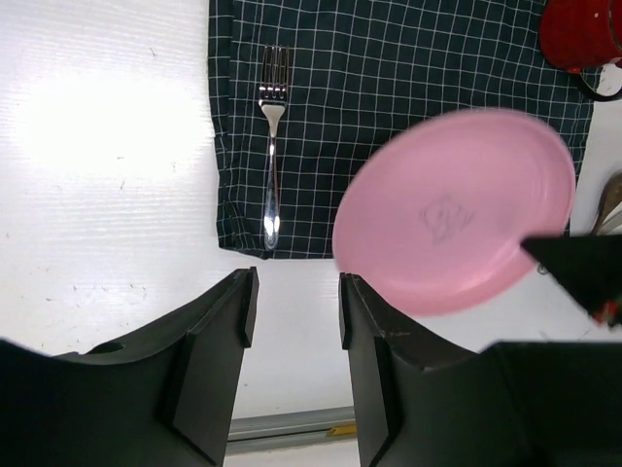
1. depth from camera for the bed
I don't see the bed anywhere in the frame.
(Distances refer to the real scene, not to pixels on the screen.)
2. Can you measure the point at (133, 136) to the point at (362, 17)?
23.5 centimetres
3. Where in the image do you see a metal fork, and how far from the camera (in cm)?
(272, 146), 36.3 centimetres
